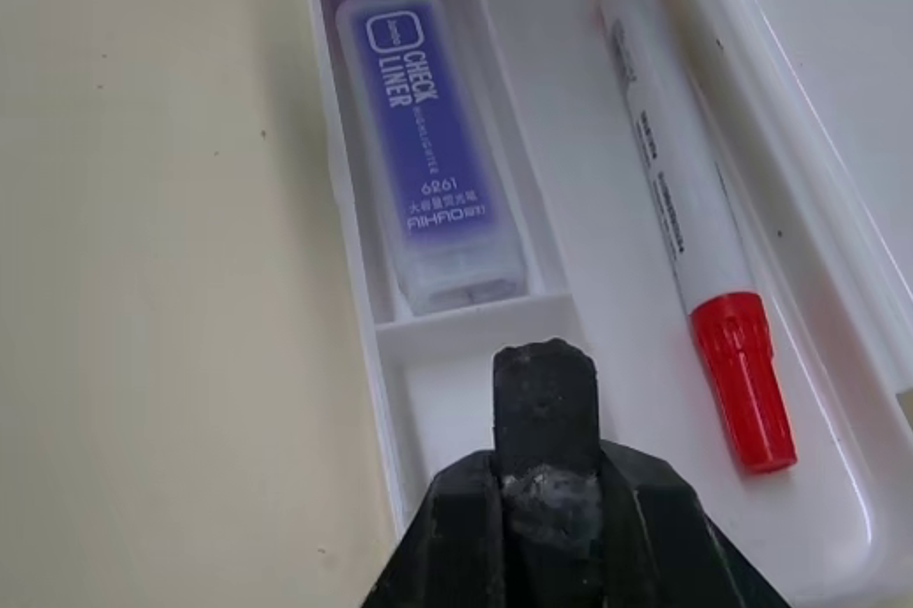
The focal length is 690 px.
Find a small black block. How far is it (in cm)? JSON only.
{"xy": [543, 419], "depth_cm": 9.3}
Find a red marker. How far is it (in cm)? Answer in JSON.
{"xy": [689, 241], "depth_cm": 14.1}
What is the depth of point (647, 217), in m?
0.150
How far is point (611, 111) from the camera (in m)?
0.160
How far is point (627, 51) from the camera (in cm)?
15.9
